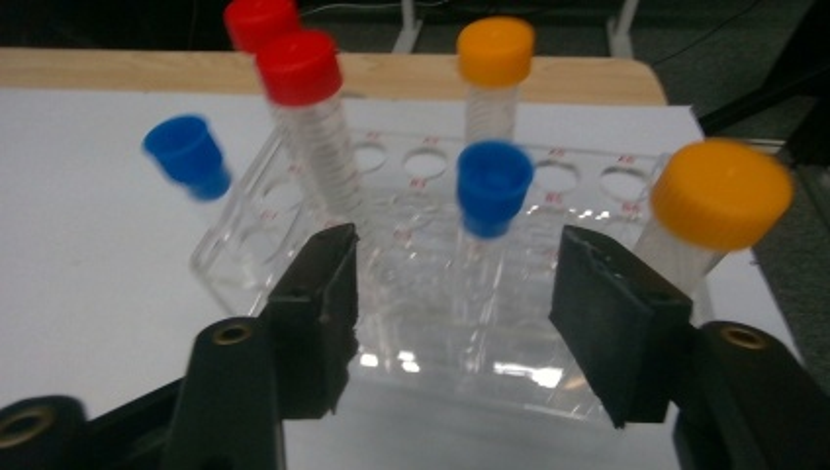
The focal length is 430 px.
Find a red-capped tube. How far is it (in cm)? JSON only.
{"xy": [298, 67], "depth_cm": 10.3}
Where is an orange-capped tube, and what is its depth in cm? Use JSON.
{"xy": [723, 194], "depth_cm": 7.6}
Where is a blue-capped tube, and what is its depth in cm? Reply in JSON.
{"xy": [494, 185], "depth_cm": 9.0}
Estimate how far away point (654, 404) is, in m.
0.074
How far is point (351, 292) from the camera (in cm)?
9.0
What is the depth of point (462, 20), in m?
1.658
